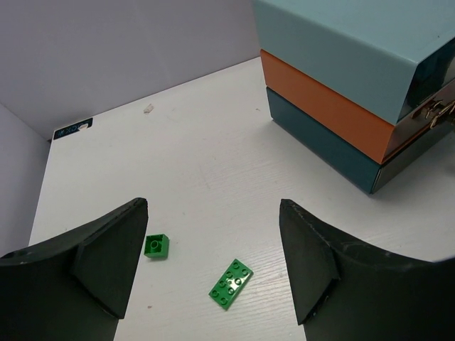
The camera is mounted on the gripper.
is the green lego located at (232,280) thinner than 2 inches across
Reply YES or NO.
YES
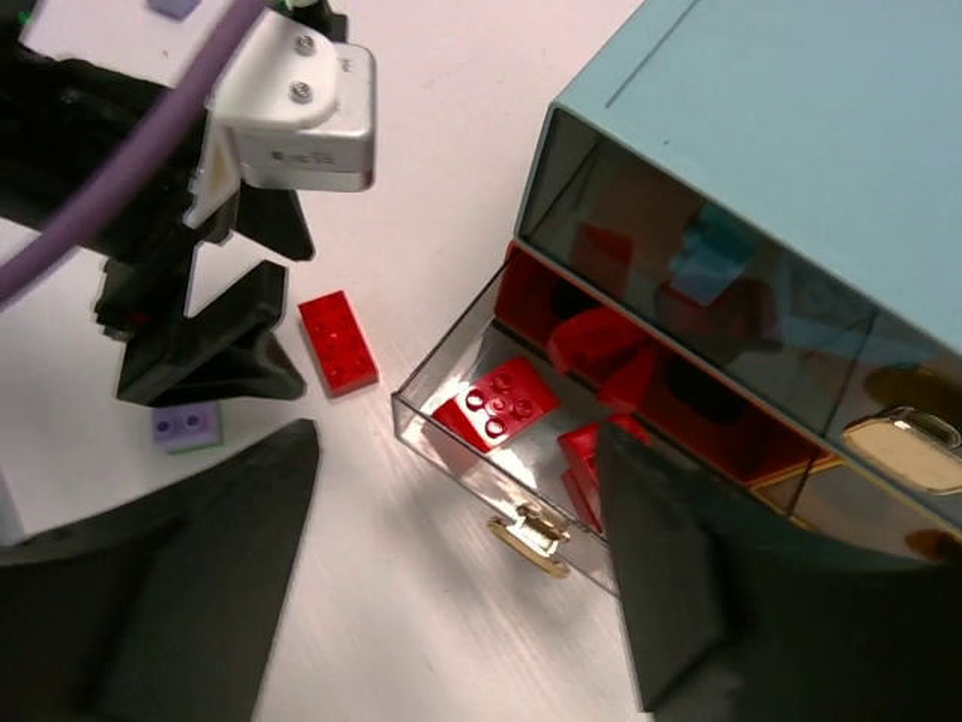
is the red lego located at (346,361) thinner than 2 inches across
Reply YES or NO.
YES
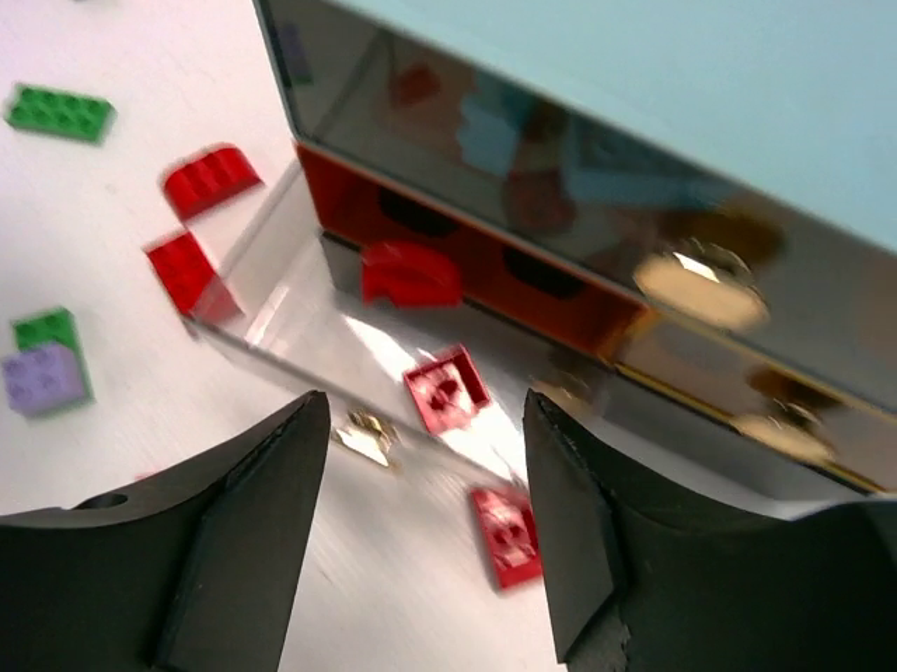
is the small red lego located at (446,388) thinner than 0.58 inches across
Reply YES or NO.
NO
